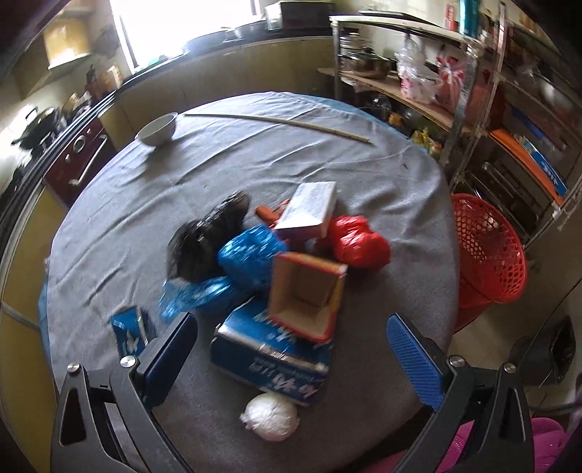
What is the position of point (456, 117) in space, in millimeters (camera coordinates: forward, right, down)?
(398, 449, -358)

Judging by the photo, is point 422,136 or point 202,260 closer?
point 202,260

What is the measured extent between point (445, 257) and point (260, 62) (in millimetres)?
1519

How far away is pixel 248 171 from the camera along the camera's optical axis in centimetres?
34.2

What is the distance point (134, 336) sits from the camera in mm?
161

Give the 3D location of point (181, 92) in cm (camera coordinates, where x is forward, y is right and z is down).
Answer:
(104.0, -69.9, -100.8)

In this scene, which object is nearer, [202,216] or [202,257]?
[202,257]

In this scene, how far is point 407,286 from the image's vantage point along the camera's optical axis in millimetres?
217

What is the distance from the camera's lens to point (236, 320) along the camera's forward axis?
0.17 metres

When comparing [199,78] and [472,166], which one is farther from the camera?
[199,78]

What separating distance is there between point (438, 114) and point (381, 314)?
66.5 centimetres

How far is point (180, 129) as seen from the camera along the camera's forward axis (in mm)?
488

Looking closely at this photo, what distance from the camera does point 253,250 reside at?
0.19 meters

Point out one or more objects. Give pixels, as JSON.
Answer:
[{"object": "bowl", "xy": [158, 129]}]

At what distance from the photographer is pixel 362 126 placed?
380mm

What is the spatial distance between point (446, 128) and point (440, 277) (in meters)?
0.52

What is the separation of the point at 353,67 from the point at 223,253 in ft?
3.22

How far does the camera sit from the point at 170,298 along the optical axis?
185 mm
